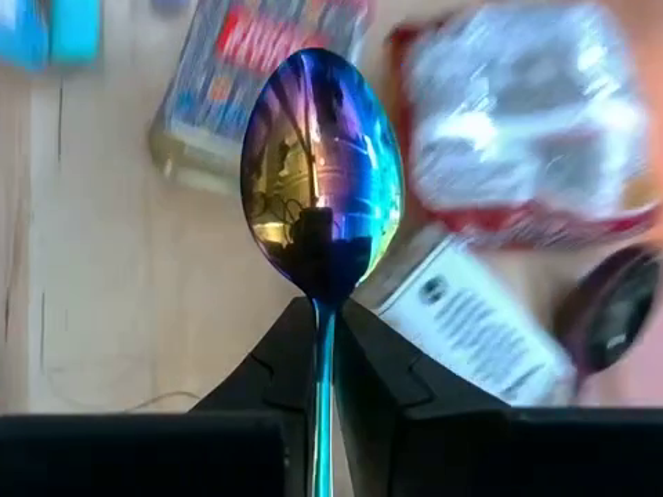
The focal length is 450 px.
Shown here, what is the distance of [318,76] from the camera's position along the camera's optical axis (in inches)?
3.74

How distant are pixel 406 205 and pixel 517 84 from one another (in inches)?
2.90

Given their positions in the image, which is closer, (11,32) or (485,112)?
(11,32)

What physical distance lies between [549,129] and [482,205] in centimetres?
4.2

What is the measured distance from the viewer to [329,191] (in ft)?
0.303

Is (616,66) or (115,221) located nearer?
(115,221)

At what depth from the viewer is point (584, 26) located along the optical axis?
20.7cm

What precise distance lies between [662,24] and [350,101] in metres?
0.300

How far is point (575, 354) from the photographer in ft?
0.723

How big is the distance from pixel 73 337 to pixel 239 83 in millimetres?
117

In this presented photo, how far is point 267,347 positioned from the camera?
0.077m

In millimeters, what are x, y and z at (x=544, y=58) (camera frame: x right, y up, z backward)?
(92, 82, -202)

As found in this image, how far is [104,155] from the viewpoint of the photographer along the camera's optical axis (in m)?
0.184

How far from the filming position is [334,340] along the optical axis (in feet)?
0.303

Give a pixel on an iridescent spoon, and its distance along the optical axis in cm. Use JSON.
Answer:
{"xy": [322, 169], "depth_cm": 9.2}

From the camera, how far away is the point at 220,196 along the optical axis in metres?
0.195

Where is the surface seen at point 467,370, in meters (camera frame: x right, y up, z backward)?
(0.048, -0.044, -0.168)
